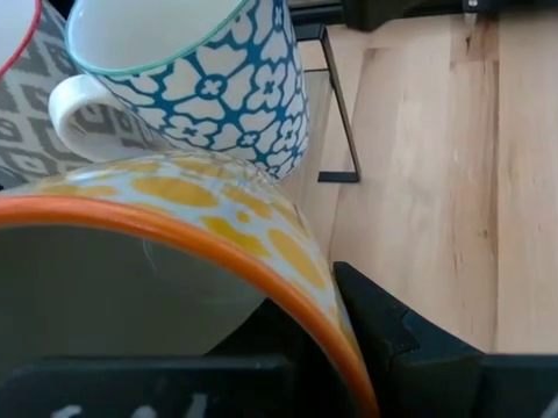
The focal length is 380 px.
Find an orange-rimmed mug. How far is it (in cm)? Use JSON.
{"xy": [120, 259], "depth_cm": 14.7}
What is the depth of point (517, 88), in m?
0.360
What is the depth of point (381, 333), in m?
0.067
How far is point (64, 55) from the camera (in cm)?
16.8
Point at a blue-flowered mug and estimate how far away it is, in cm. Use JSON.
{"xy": [190, 62], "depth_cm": 12.6}
